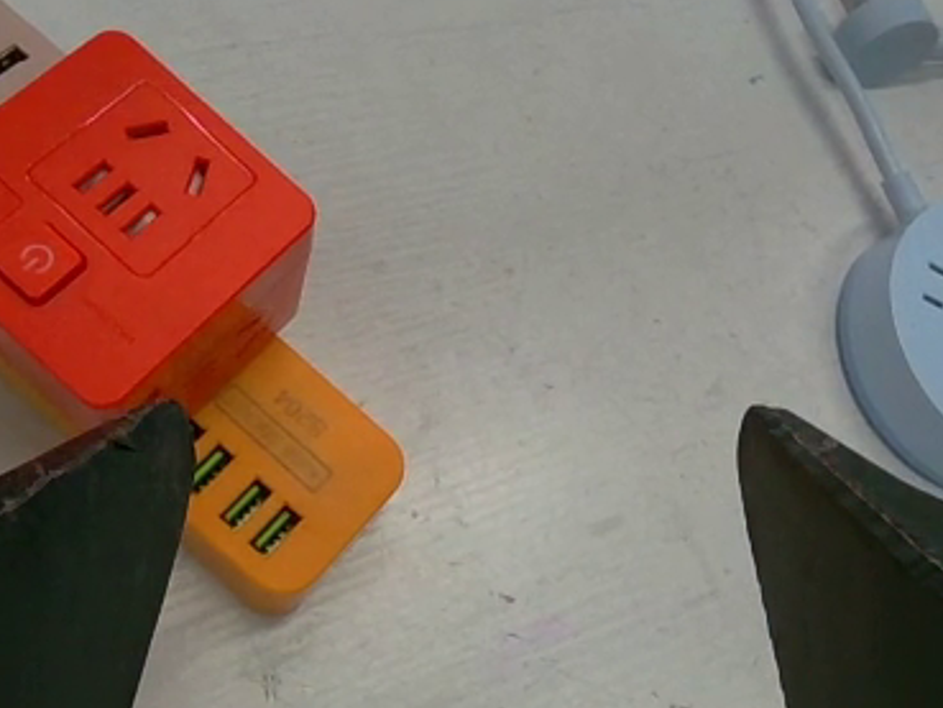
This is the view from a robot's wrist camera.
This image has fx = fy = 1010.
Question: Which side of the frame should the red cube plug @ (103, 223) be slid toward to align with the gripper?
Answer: right

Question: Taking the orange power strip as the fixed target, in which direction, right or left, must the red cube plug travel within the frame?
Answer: right

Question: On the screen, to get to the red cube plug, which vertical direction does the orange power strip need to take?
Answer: up

